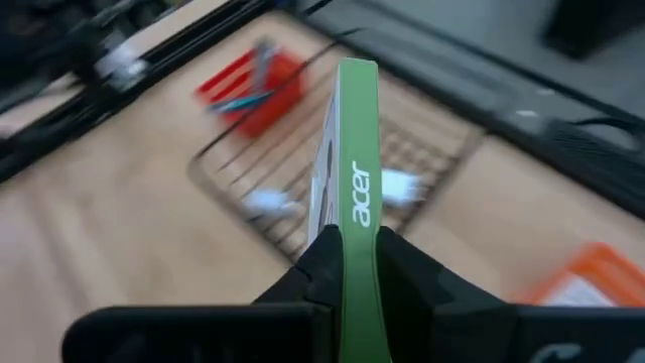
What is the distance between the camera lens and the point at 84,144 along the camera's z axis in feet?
1.826

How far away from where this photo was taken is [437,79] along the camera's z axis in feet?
1.655

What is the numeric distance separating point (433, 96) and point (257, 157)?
11.12 inches

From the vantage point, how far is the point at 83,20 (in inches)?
20.13

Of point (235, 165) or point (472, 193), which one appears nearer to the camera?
point (472, 193)

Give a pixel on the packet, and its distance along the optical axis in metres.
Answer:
[353, 171], 0.106 metres

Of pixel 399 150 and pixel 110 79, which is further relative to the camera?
pixel 110 79

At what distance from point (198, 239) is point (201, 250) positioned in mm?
18

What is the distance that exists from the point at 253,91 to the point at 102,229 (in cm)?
29.9

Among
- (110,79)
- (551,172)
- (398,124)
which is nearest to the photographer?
(551,172)

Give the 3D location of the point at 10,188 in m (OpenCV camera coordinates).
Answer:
(-0.509, 0.006, 0.527)

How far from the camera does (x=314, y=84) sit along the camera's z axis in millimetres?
554

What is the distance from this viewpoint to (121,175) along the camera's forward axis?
51.0 cm

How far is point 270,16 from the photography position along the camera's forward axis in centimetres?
67.6

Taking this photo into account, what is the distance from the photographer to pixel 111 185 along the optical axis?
1.651ft

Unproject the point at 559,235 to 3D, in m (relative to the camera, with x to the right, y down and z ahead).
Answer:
(0.270, 0.059, 0.372)

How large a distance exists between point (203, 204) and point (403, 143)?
29.7 cm

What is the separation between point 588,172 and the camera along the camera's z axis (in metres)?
0.392
